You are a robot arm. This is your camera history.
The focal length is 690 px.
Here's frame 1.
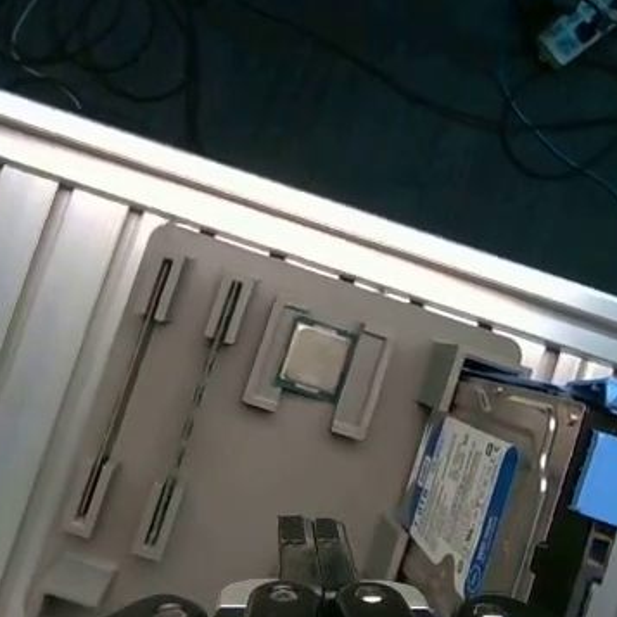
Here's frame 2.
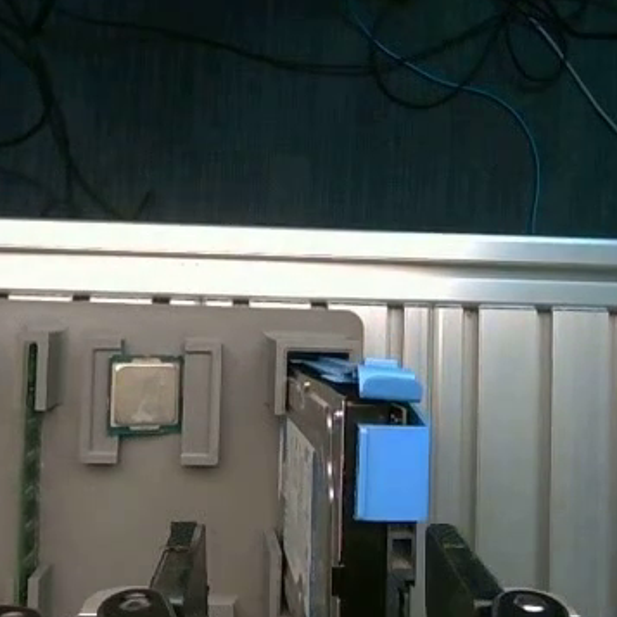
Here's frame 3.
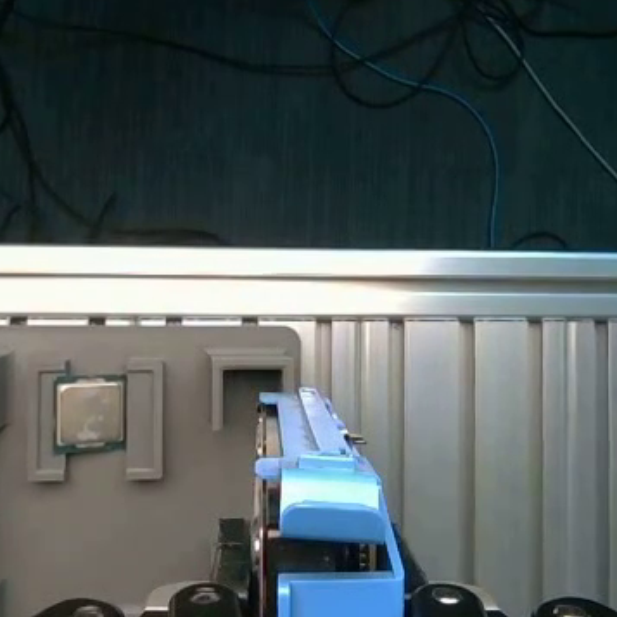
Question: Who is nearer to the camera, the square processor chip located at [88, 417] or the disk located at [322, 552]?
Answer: the disk

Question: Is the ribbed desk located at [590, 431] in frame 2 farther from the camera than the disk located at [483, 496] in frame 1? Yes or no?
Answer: yes

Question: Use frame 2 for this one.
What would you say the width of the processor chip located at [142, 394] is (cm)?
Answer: 3.2cm

